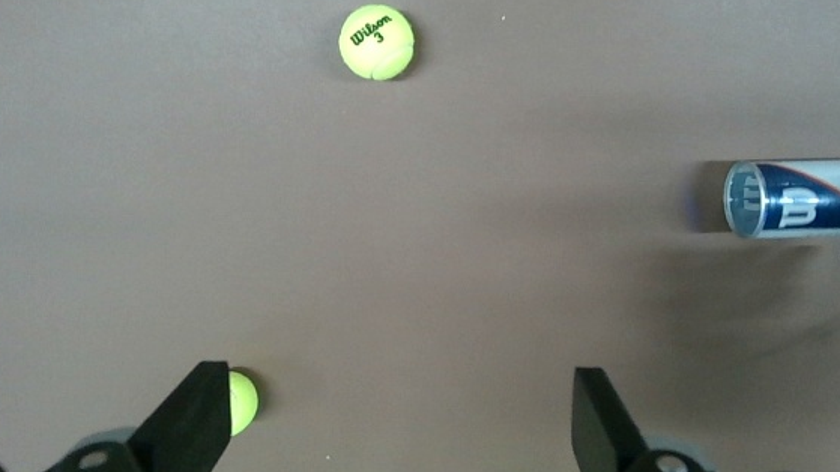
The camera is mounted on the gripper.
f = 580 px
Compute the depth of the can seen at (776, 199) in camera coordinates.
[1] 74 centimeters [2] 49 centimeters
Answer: [2]
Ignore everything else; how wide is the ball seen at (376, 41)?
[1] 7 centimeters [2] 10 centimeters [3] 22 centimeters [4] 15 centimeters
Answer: [1]
